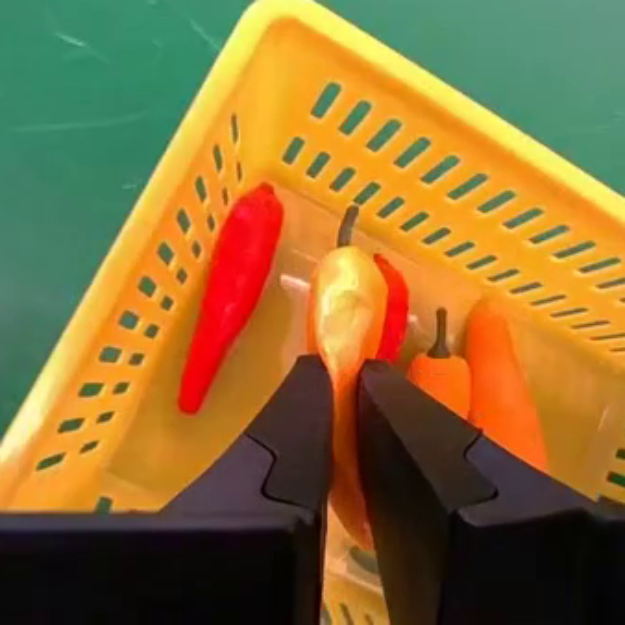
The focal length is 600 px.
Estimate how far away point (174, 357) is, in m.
0.15
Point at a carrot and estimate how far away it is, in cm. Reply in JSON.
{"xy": [503, 413], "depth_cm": 14.4}
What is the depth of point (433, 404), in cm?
8.5
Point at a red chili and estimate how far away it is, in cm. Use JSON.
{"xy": [248, 237], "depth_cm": 13.8}
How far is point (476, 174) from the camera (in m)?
0.12
